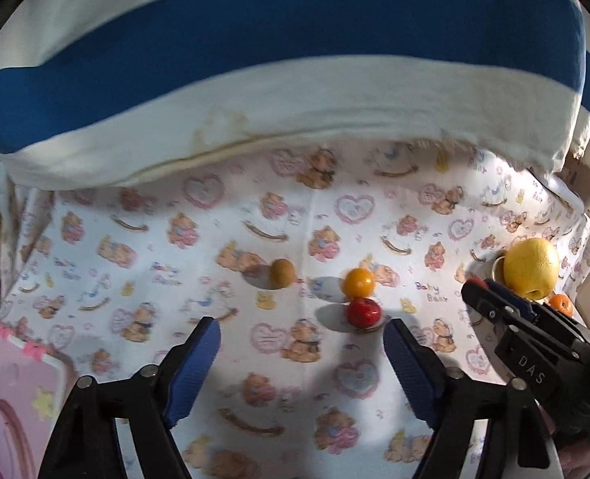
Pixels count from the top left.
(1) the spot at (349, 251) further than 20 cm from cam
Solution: yes
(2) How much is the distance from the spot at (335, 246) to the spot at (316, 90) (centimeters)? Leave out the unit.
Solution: 15.8
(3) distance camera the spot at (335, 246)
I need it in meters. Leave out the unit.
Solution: 0.237
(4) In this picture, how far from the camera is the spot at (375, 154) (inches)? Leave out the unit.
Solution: 7.1
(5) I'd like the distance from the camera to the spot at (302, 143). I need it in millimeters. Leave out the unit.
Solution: 118
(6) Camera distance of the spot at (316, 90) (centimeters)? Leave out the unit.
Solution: 10.3
